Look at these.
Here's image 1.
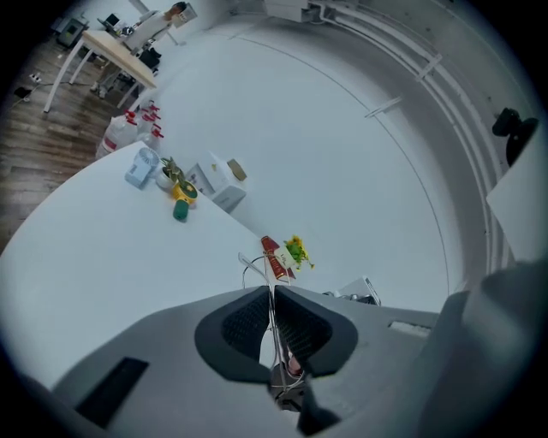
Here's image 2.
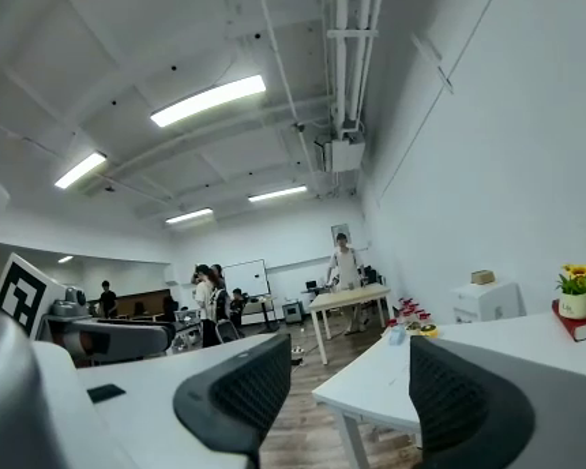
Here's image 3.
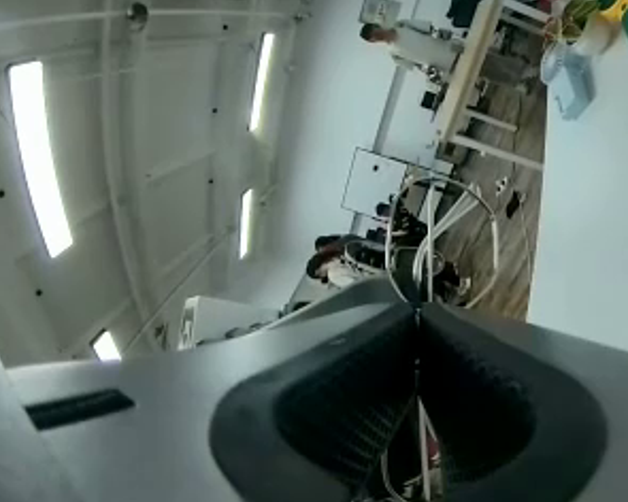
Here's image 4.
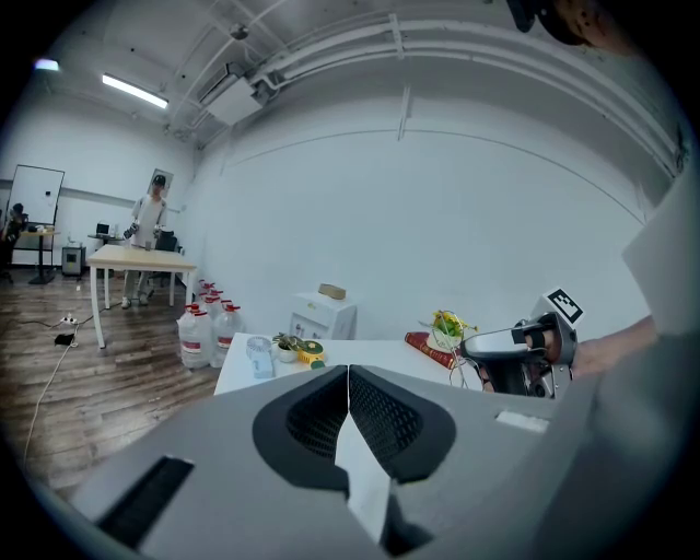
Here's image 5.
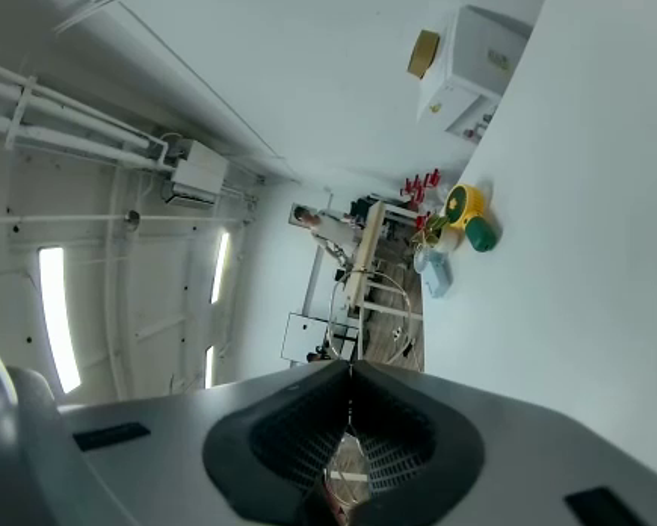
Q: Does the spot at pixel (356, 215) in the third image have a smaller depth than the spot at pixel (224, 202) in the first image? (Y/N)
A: N
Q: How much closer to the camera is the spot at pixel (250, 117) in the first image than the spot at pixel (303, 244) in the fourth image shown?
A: 304 millimetres
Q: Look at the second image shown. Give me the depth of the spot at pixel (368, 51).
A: 1323 millimetres
